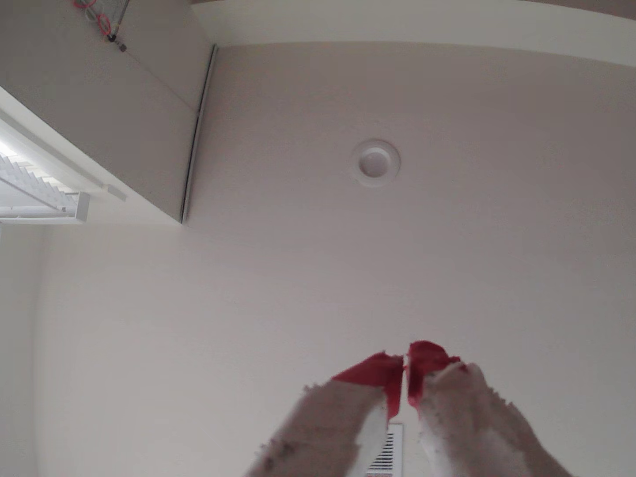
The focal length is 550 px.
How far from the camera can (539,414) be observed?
1.726 meters

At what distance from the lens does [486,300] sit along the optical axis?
73.19 inches

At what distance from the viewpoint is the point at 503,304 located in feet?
6.053

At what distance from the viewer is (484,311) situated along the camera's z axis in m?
1.851

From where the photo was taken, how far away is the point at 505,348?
1806 mm
